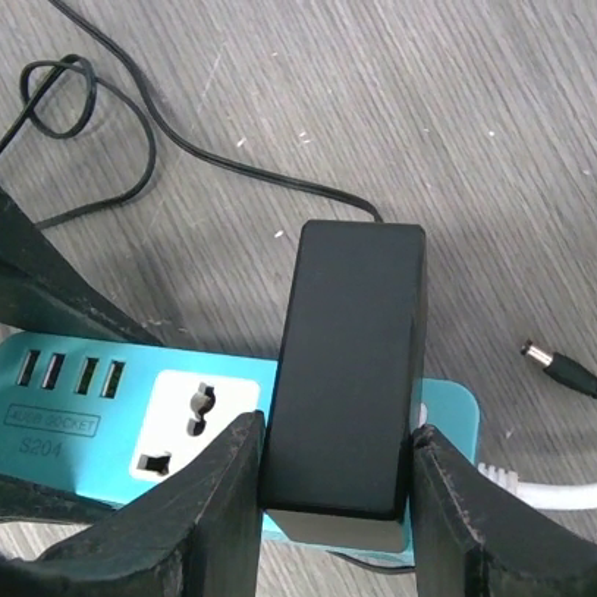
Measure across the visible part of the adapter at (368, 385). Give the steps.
Actual span ~ 3.1 cm
Edges: (276, 377), (420, 390)
Span in pixels = sqrt((420 - 276)**2 + (390 - 377)**2) = 145 px
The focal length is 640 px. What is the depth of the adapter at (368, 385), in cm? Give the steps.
Distance from the camera = focal length * actual span / span in pixels = 640 * 3.1 / 145 = 13.7 cm
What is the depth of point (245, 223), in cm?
22.3
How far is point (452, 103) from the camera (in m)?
0.207
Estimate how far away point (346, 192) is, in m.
0.214
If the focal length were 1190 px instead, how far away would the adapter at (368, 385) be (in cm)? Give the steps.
Distance from the camera = focal length * actual span / span in pixels = 1190 * 3.1 / 145 = 25.4 cm
